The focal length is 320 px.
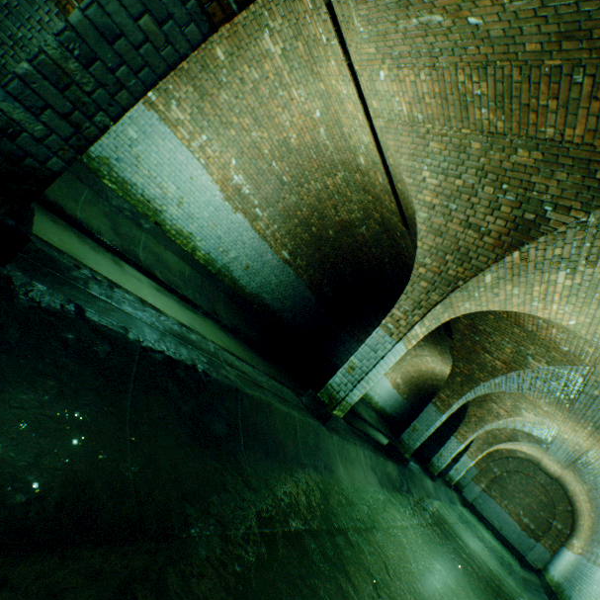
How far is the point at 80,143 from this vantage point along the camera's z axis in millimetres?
1853

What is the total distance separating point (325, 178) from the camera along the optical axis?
7.86 metres

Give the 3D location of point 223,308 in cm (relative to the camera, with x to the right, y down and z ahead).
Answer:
(-201, 24, 835)

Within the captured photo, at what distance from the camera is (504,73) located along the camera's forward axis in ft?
11.1

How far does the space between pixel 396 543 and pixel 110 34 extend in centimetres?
659

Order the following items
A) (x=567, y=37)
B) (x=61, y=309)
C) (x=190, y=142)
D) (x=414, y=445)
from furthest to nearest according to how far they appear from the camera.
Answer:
(x=414, y=445) > (x=190, y=142) > (x=567, y=37) > (x=61, y=309)

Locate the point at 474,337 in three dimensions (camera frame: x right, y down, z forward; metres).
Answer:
(4.77, 1.03, 8.62)

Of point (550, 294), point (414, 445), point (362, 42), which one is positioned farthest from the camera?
point (414, 445)

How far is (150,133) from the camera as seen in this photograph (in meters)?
6.18

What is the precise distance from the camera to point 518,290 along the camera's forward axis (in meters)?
5.11

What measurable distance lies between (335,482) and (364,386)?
1.59 m

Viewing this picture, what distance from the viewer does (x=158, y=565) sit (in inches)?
66.1

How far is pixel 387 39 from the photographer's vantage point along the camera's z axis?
396cm

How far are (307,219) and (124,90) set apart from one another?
23.9ft

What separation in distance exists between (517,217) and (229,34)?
5.62m

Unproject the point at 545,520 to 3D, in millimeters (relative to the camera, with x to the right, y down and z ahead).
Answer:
(13506, 12162, 17358)

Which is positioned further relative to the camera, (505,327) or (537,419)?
(537,419)

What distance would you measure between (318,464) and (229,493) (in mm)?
2129

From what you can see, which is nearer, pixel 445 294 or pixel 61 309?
pixel 61 309

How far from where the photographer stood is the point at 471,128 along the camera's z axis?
13.8 feet

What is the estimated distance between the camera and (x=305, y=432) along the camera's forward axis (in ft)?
14.2

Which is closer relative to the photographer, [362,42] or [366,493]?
[362,42]

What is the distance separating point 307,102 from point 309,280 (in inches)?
209
